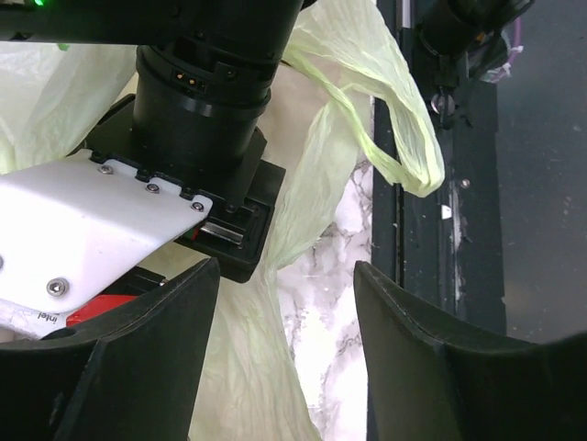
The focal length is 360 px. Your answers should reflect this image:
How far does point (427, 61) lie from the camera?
43.0 centimetres

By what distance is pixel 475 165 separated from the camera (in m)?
0.424

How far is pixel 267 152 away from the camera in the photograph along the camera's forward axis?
37.6 cm

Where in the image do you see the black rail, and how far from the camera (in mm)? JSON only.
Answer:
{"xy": [446, 248], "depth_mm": 401}

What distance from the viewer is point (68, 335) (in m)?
0.075

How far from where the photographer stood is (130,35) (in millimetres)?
103

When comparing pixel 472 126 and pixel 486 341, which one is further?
pixel 472 126

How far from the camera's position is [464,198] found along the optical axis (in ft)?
1.358

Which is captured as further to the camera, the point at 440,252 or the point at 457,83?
the point at 457,83

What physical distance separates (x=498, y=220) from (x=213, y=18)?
403 millimetres

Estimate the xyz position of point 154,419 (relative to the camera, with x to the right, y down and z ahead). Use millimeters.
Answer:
(-34, 47, 86)

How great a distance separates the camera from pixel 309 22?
0.233 meters

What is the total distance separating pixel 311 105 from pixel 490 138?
22.5 cm

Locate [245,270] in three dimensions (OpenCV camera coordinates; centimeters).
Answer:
(-2.4, 2.1, 16.9)

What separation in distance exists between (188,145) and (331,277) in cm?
24.4

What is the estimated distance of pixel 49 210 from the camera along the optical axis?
0.109 metres

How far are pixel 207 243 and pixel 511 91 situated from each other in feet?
1.521

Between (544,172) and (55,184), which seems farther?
(544,172)
